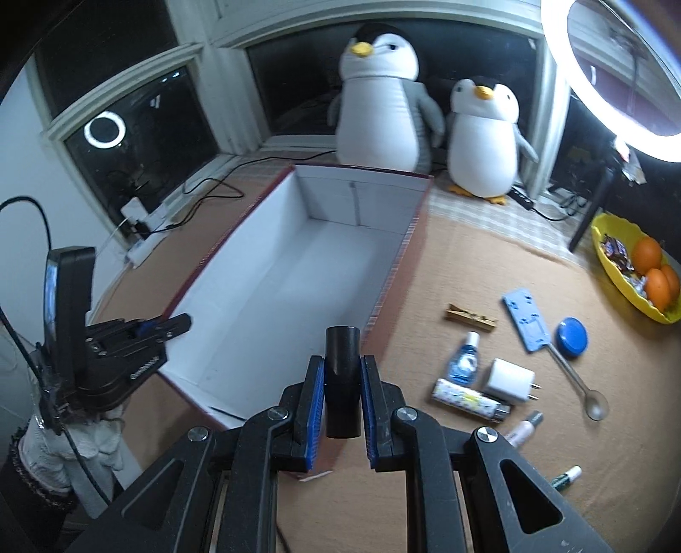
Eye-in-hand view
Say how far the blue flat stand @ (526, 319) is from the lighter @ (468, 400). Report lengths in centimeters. 12.3
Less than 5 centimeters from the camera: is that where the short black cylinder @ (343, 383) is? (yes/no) No
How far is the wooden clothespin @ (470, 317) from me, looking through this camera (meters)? 0.262
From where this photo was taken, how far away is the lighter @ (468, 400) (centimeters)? 21.5
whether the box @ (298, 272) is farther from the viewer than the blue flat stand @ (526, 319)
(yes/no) Yes
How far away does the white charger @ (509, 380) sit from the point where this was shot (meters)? 0.205
